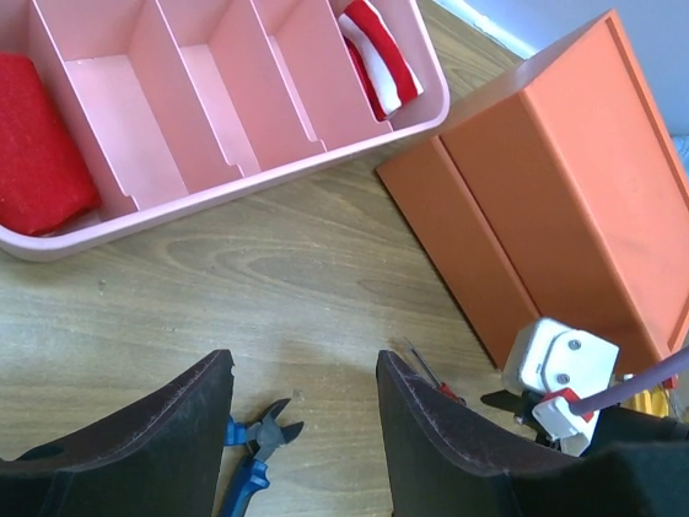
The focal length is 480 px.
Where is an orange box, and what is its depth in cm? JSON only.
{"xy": [549, 202], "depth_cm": 32.0}
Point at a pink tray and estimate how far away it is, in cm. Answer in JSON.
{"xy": [198, 103], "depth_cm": 26.3}
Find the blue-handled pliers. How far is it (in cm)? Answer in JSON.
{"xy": [263, 436], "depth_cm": 31.1}
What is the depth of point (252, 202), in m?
0.347
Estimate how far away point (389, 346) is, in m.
0.399
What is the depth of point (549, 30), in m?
0.550
